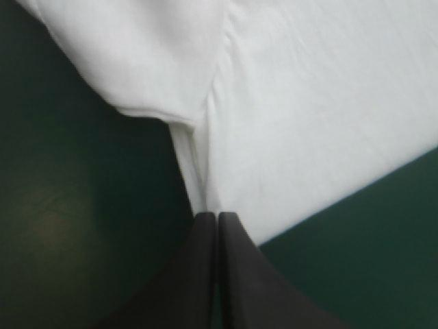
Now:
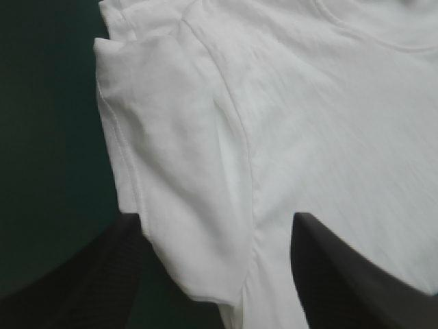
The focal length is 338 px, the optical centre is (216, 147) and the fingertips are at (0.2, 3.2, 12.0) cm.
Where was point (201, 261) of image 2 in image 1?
[136, 51]
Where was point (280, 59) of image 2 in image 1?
out of view
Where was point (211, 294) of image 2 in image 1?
[152, 104]
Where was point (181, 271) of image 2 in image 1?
[97, 66]
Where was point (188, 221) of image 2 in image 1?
out of view
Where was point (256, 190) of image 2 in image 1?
out of view
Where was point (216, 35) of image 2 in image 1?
out of view
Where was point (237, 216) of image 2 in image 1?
out of view
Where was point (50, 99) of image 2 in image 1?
out of view
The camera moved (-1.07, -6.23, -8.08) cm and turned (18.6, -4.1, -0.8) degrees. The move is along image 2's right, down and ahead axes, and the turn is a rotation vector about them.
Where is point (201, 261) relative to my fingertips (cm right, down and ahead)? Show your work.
In image 1: (136, 51)
Lens distortion: small
Corrected for the turn = (136, 51) rotated by (-18.6, 4.1, 0.8) degrees = (164, 163)
Disparity in y = 163 - 261 = -98 px
Pixels from centre = 163 - 147 = 16 px
Depth = (focal length * move down - pixels from centre * move ahead) / disparity = (338 * (-6.23) - 16 * (-8.08)) / (-98) = (-2105.74 - (-129.28)) / (-98) = -1976.46 / (-98) = 20.2 cm
Right of the camera = (x - centre x) * depth / focal length = (201 - 216) * 20.2 / 338 = -0.9 cm
Down from the camera = (y - centre y) * depth / focal length = (261 - 147) * 20.2 / 338 = 6.8 cm
From the fingertips = (right, down, depth) - fingertips = (-0.9, 6.8, 20.2) - (0.2, 3.2, 12.0) = (-1.1, 3.6, 8.2) cm
Between the fingers? no
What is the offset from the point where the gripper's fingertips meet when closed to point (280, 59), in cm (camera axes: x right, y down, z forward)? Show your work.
In image 1: out of view, so can't triangulate
Estimated depth ~ 25.5 cm
Right of the camera = (x - centre x) * depth / focal length = (280 - 216) * 25.5 / 338 = 4.8 cm
Down from the camera = (y - centre y) * depth / focal length = (59 - 147) * 25.5 / 338 = -6.6 cm
From the fingertips = (right, down, depth) - fingertips = (4.8, -6.6, 25.5) - (0.2, 3.2, 12.0) = (4.6, -9.8, 13.5) cm
Between the fingers? no
